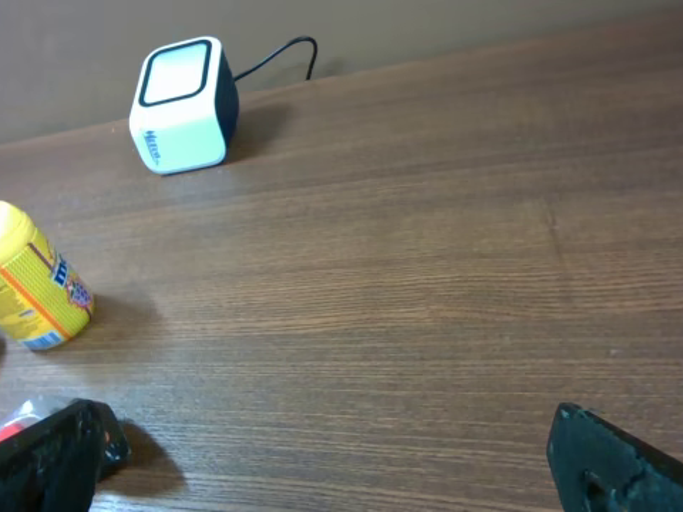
Along the viewing direction, how far away is the point at (366, 390), in inches? Round it.
Answer:
About 9in
As seen in the photo, which lies farther from the camera: the point at (345, 488) or the point at (224, 366)?
Answer:
The point at (224, 366)
The point at (214, 265): how much farther than the point at (461, 296), in inches? Round it.
Answer:
About 3in
What's the distance from my viewpoint to the point at (148, 30), in inches? Round it.
Answer:
About 22in
